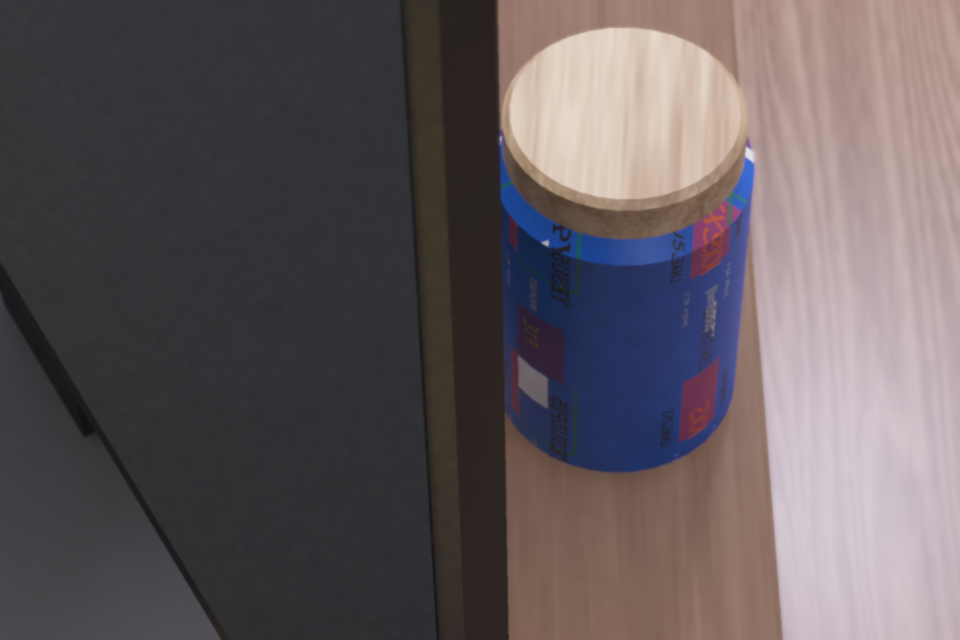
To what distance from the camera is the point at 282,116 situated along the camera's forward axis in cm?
39.4

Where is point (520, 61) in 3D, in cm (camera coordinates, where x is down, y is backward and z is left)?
(-8.2, -85.2, -1.3)

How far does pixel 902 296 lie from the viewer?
162.1 centimetres

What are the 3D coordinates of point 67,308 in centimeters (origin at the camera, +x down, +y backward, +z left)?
(-0.3, -62.7, 9.6)

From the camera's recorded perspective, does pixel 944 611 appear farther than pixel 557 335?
Yes

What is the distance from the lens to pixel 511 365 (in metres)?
0.738

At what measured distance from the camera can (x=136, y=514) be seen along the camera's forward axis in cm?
73.6

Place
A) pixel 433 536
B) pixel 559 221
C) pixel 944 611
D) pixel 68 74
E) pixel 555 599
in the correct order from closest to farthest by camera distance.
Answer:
1. pixel 433 536
2. pixel 68 74
3. pixel 559 221
4. pixel 555 599
5. pixel 944 611

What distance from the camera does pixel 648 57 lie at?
2.271 feet

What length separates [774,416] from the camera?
1568 millimetres

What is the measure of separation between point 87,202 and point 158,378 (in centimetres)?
4.0

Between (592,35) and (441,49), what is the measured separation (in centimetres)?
38.0

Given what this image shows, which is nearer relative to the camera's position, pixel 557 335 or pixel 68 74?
pixel 68 74

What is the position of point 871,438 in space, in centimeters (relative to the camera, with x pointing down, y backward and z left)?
(6.8, -155.8, -22.6)

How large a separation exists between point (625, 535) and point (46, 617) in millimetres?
158

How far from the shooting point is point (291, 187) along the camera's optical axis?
1.331ft

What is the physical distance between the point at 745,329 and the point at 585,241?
0.400 feet

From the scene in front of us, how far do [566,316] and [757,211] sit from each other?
98.0 centimetres

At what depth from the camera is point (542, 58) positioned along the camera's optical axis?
0.693 metres

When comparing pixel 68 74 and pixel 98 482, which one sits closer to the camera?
pixel 68 74

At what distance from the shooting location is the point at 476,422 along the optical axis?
38.4cm

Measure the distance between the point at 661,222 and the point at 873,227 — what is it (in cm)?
100.6

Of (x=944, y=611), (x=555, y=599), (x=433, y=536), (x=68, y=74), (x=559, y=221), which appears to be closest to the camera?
(x=433, y=536)
